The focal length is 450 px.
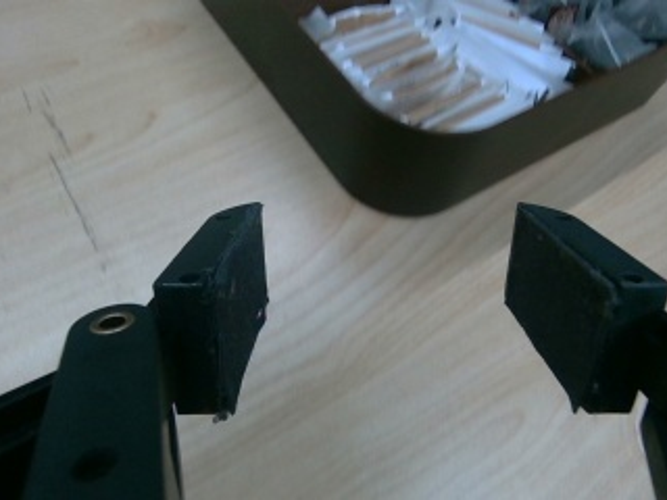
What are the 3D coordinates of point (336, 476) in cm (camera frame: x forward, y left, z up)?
(17.2, -0.1, -8.6)

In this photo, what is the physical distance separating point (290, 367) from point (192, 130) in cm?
14.0

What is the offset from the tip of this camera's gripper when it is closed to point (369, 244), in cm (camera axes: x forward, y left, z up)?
(11.5, -0.8, -0.2)

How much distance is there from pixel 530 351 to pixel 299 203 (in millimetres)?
131

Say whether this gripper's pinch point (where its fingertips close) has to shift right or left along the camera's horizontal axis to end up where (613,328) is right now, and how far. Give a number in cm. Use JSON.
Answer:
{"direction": "right", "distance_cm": 3.7}

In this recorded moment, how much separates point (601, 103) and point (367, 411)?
202 millimetres

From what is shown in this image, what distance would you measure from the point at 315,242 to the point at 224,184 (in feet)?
0.186

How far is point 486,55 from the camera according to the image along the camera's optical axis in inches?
8.74

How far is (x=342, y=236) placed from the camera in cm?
22.3

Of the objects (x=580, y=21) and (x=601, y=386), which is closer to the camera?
(x=601, y=386)

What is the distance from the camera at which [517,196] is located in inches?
9.67

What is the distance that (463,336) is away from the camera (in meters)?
0.203

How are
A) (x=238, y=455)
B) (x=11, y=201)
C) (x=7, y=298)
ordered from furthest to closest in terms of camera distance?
(x=11, y=201) > (x=7, y=298) > (x=238, y=455)

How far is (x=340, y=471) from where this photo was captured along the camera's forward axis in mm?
172

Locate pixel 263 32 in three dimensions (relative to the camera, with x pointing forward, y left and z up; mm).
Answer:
(236, 36, 113)

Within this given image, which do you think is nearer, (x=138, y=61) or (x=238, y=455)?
(x=238, y=455)

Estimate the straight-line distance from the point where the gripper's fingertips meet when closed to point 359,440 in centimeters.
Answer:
10.7

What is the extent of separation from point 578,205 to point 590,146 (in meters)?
0.050

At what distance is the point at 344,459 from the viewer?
17.5cm

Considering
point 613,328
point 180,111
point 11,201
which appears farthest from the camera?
point 180,111

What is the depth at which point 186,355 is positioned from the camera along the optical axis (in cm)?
8.0

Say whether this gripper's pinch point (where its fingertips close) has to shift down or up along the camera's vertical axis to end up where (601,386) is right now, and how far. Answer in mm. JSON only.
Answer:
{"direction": "down", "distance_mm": 29}

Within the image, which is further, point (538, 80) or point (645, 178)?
point (645, 178)

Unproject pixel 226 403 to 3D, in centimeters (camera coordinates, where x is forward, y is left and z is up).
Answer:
(8.4, 2.0, -2.8)

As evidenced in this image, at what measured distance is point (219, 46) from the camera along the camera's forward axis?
28.2 centimetres

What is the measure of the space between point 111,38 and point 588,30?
270 millimetres

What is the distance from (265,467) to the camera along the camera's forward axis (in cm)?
17.1
